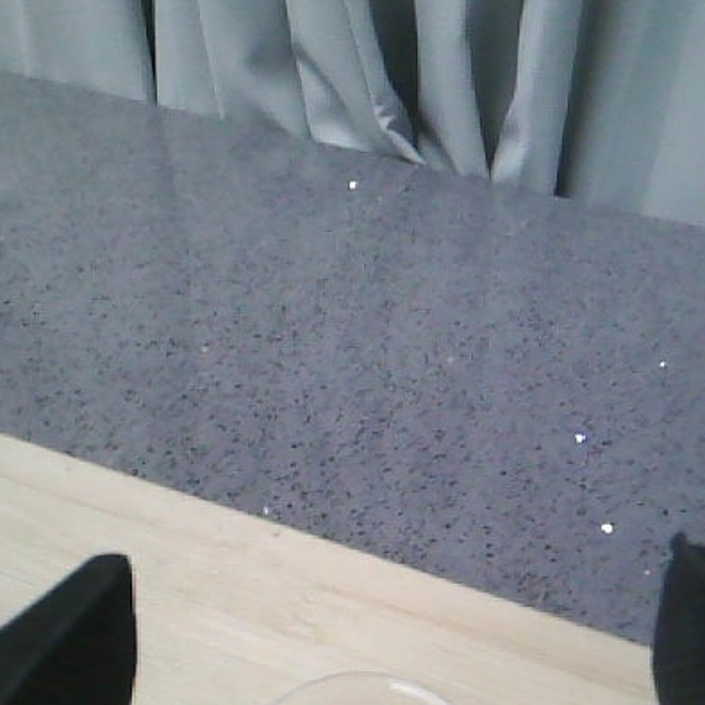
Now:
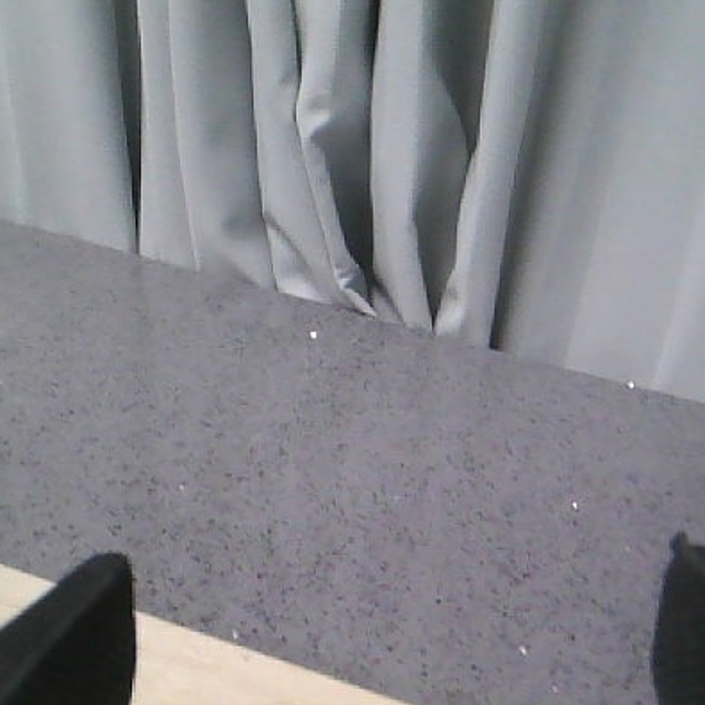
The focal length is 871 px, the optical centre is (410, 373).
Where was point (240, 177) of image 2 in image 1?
[263, 3]
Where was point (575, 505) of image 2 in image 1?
[662, 365]
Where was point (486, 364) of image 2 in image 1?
[552, 213]
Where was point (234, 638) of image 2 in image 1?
[265, 513]
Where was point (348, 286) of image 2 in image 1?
[392, 127]
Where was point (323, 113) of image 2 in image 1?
out of view
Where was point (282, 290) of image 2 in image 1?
[317, 137]
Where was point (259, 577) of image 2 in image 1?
[294, 447]
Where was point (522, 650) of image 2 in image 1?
[604, 528]
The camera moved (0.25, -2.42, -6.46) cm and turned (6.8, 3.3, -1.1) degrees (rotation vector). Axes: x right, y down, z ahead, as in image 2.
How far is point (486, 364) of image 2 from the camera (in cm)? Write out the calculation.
Same point in image 1: (552, 213)
Lens distortion: small
Corrected for the turn = (552, 213) rotated by (-6.8, -3.3, 1.1) degrees = (501, 321)
Disparity in y = 321 - 364 = -43 px
Pixels from centre = 321 - 373 = -52 px
Depth = (focal length * move down - pixels from centre * move ahead) / disparity = (871 * (-2.42) - (-52) * (-6.46)) / (-43) = (-2107.82 - 335.92) / (-43) = -2443.74 / (-43) = 56.8 cm
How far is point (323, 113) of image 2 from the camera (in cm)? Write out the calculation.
Same point in image 1: out of view, so can't triangulate
Depth: about 54.3 cm
